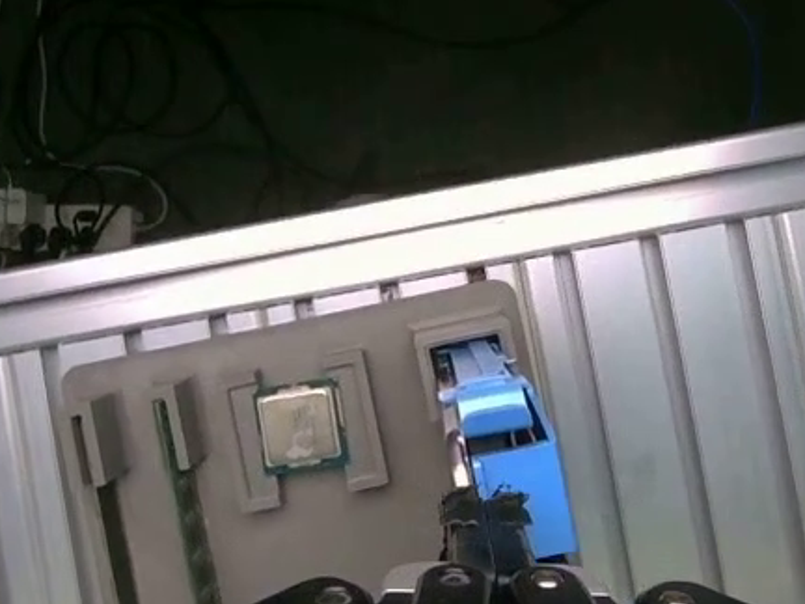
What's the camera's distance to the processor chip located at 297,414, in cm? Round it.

Estimated at 31 centimeters.

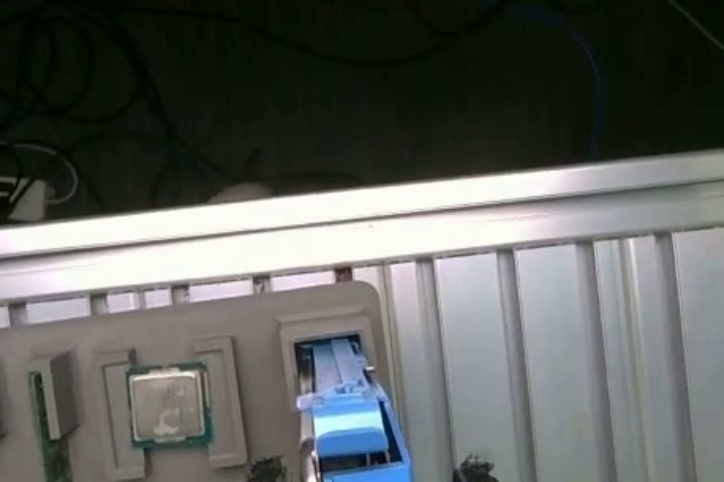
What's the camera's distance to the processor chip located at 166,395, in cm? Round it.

Estimated at 28 centimeters.

